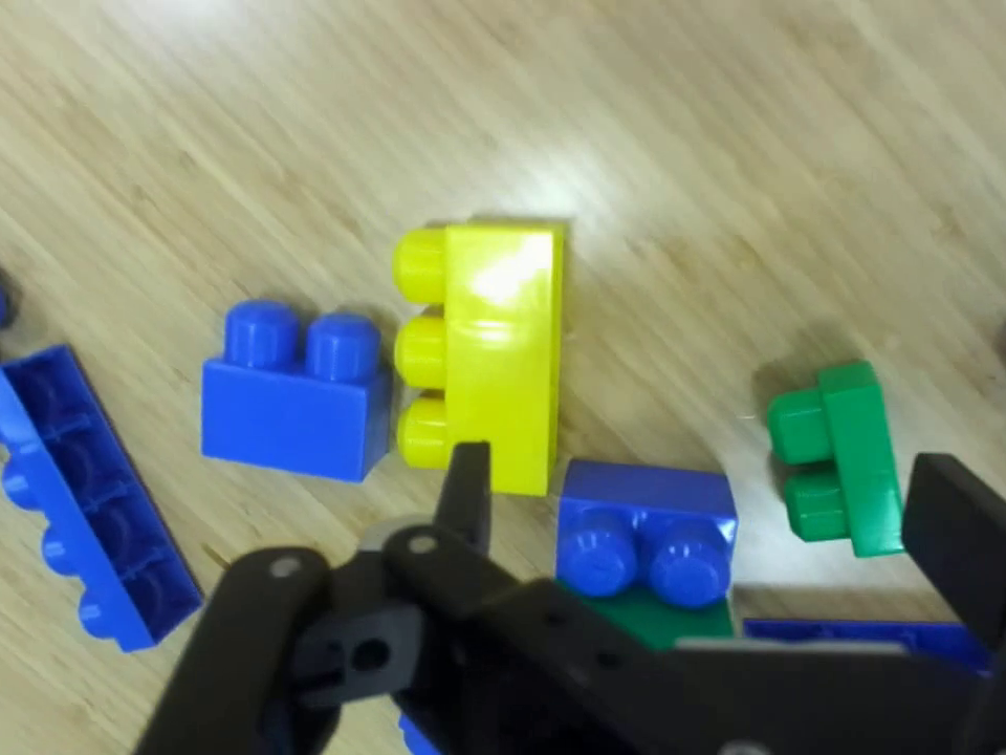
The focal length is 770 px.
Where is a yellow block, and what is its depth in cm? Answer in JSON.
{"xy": [504, 345], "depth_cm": 26.1}
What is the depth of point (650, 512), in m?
0.268
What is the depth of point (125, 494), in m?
0.324
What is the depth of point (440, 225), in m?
0.285
